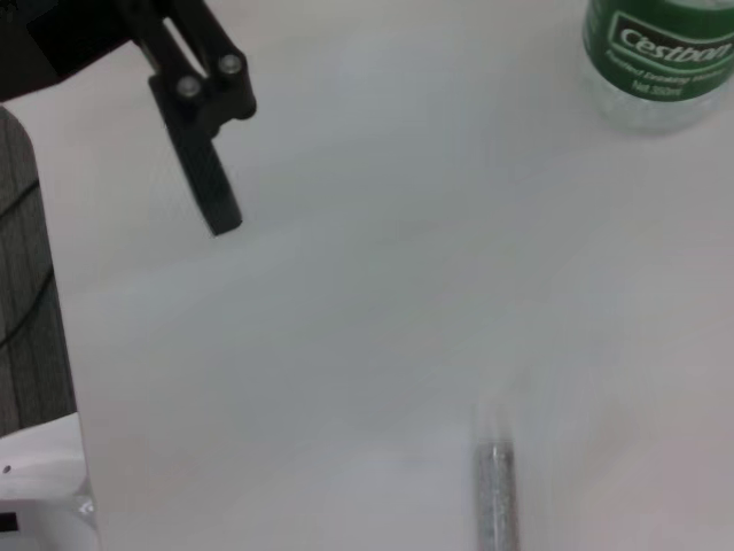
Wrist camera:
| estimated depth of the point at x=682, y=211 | 271 millimetres |
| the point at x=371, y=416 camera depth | 265 millimetres |
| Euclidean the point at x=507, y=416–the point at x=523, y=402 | 8 millimetres |
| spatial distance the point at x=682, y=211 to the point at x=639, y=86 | 53 millimetres |
